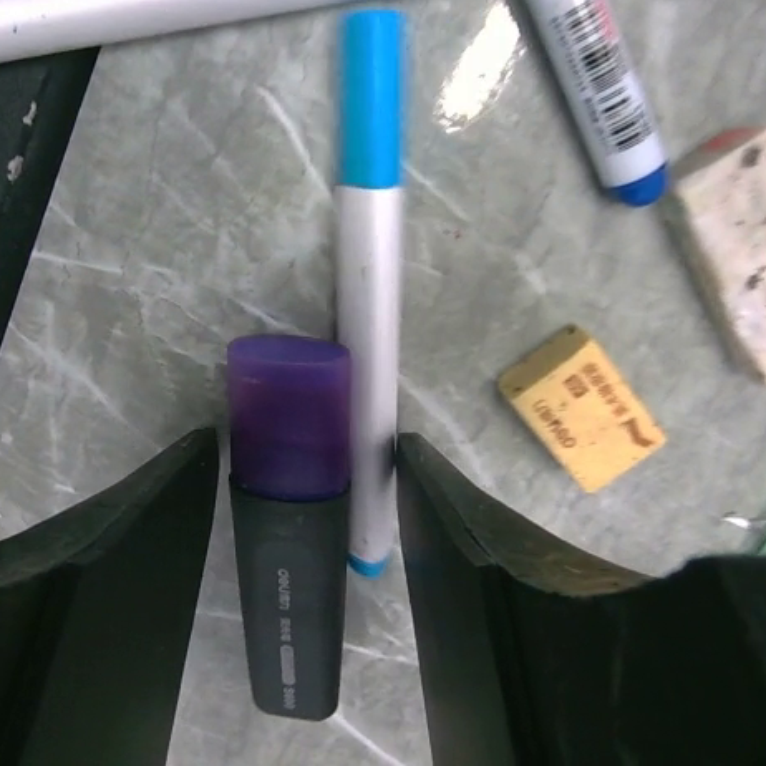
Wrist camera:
open gripper how much for the small tan block @ (569, 393)?
Answer: It's about 2.1 cm across.
Along its longest axis, how long is the small tan block @ (569, 393)?
Answer: 3.4 cm.
Where along the depth axis is the small tan block @ (569, 393), counting from the camera?
Answer: 13.8 cm or so.
For a two-finger grasp, how wide is the purple-capped marker @ (289, 383)?
Answer: Around 2.5 cm, I'd say.
